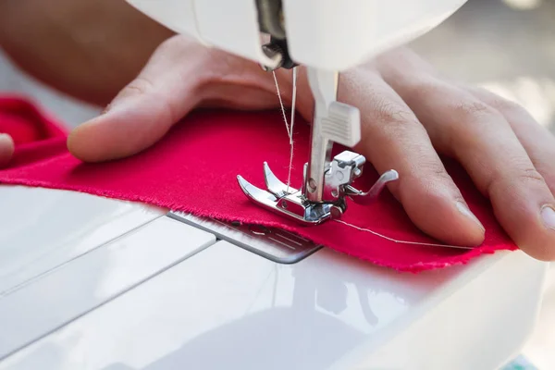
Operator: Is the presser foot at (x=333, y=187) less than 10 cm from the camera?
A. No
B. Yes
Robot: A. No
